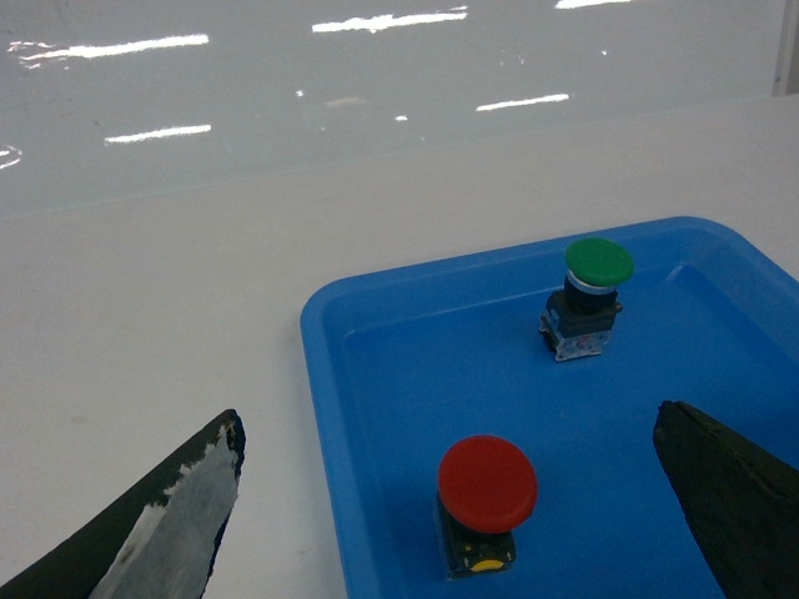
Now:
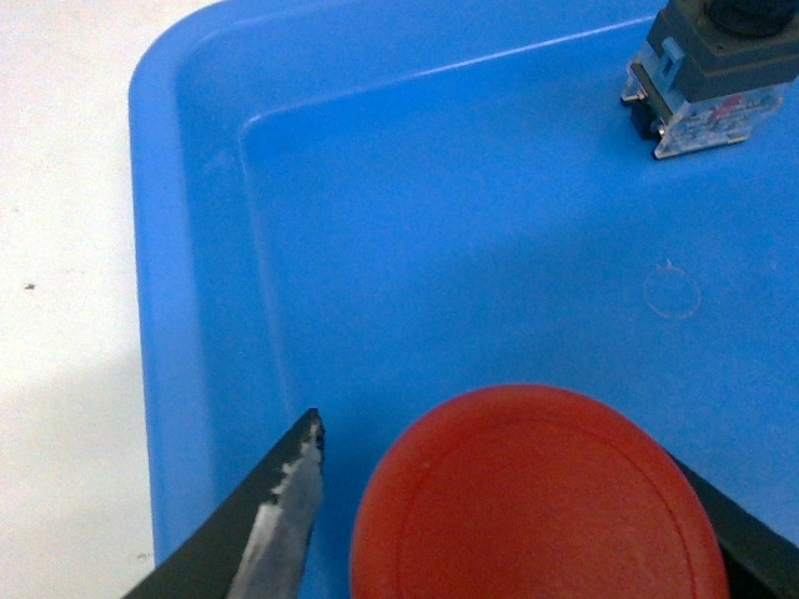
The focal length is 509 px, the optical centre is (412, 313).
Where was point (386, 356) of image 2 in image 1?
[422, 454]
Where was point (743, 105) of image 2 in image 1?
[591, 339]
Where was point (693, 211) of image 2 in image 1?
[575, 388]
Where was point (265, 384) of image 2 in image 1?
[365, 464]
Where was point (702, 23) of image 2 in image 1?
[564, 305]
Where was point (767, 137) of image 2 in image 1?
[612, 353]
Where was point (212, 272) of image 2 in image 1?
[344, 408]
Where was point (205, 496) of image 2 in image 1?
[353, 499]
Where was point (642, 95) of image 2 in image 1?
[547, 330]
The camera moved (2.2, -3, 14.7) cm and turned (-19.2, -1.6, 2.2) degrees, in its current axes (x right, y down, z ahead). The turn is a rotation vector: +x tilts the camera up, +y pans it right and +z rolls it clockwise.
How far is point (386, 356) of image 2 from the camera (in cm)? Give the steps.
In image 1: (422, 454)
Lens distortion: small
Without the rotation = (422, 454) rotated by (19.2, 1.6, -2.2) degrees = (438, 279)
Parallax in y = 279 - 356 = -77 px
Pixels from centre = 279 - 313 = -34 px
Depth = (focal length * move down - pixels from centre * move ahead) / parallax = (509 * (-3) - (-34) * 14.7) / (-77) = (-1527 - (-499.8)) / (-77) = -1027.2 / (-77) = 13.3 cm
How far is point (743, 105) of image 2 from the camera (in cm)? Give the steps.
In image 1: (591, 339)
Lens distortion: small
Without the rotation = (591, 339) rotated by (19.2, 1.6, -2.2) degrees = (613, 156)
Parallax in x = 613 - 743 = -130 px
Pixels from centre = 613 - 412 = 201 px
Depth = (focal length * move right - pixels from centre * move ahead) / parallax = (509 * 2.2 - 201 * 14.7) / (-130) = (1119.8 - 2954.7) / (-130) = -1834.9 / (-130) = 14.1 cm
